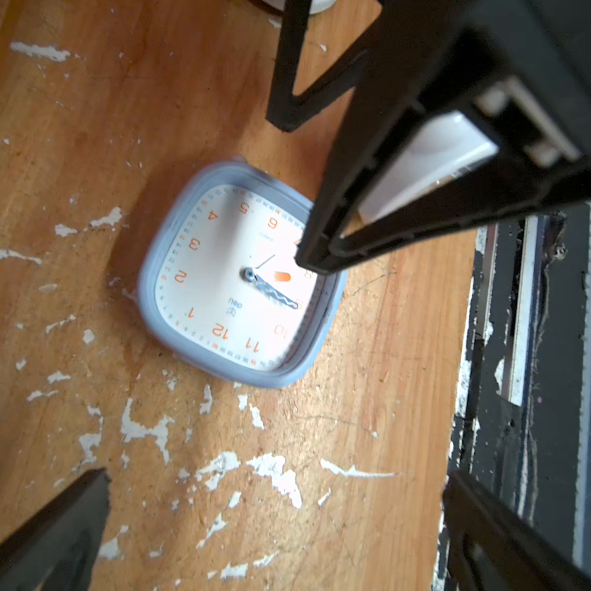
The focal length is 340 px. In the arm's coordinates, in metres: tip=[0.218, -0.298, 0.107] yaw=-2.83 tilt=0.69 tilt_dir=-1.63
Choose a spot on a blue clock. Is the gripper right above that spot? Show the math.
Blue clock: pixel (234, 308)
Going straight down, the gripper lands at: (222, 422)
Offset right in the picture ≈ 0.001 m
Offset up in the picture ≈ 0.055 m
Picture right, in the arm's axes = (cos(yaw), sin(yaw)) = (cos(-2.83), sin(-2.83)) = (-0.952, -0.307)
Picture up, in the arm's axes = (-sin(yaw), cos(yaw)) = (0.307, -0.952)
Move = offset right × picture right + offset up × picture up = 0.001 × (-0.952, -0.307) + 0.055 × (0.307, -0.952) = (0.016, -0.053) m
Goal = tip + move = (0.218, -0.298) + (0.016, -0.053) = (0.234, -0.351) m
Length of the move = √(0.016² + (-0.053)²) = 0.055 m
Lined up (within 0.02 m)? 0.055 ≥ 0.02, so no
